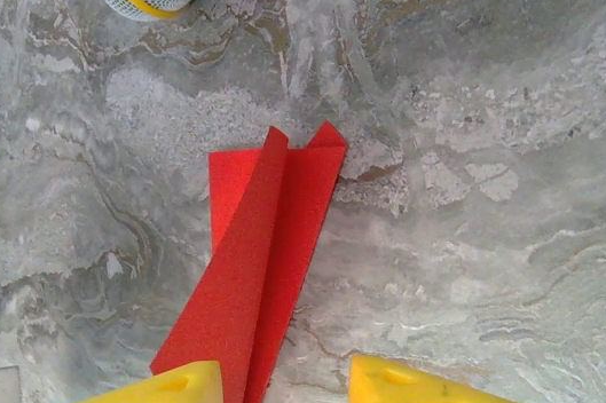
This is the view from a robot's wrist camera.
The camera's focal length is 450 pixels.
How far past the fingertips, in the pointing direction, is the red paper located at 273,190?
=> 0.101 m
